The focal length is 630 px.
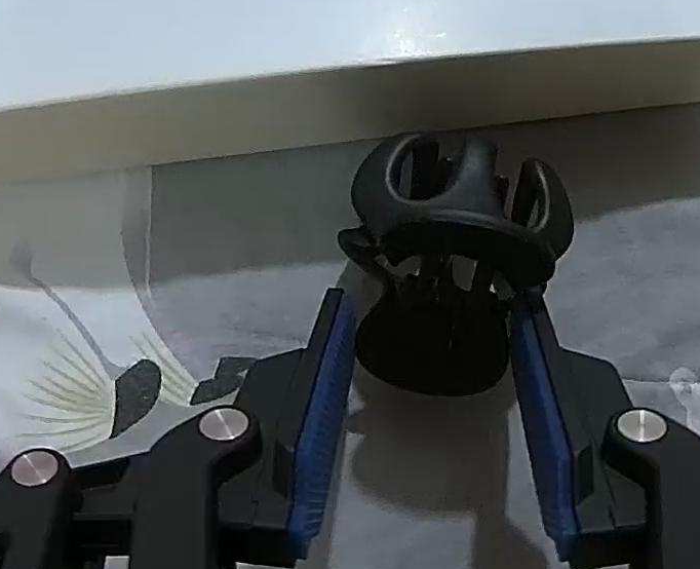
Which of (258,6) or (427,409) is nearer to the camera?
(427,409)

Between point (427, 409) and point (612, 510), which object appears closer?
point (612, 510)

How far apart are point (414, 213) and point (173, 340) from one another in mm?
69

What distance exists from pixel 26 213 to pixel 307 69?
0.293 ft

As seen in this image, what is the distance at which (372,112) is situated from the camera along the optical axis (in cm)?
15.0

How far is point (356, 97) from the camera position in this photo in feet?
0.467

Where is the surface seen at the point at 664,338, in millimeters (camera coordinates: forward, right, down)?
(145, 77, 16)

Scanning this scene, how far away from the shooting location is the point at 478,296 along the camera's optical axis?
119 mm

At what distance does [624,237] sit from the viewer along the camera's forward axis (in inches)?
6.09

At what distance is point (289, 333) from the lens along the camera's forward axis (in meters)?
0.148

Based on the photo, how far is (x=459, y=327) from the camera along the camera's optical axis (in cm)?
12.4

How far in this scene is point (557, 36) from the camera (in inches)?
6.98

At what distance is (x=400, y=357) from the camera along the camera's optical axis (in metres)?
0.129

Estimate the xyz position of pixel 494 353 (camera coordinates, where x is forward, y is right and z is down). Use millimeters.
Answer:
(127, 29, 15)

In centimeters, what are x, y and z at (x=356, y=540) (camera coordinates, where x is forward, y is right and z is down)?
(13.2, 0.0, 5.7)

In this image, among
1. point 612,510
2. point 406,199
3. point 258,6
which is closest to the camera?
point 612,510

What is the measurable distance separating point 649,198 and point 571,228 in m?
0.055

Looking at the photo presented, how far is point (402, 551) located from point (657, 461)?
3.01 inches

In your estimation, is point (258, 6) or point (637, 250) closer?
point (637, 250)

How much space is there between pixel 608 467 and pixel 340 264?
0.301ft

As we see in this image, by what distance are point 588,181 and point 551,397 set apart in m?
0.093

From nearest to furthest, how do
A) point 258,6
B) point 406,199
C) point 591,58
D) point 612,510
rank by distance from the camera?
point 612,510
point 406,199
point 591,58
point 258,6

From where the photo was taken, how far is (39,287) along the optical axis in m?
0.151
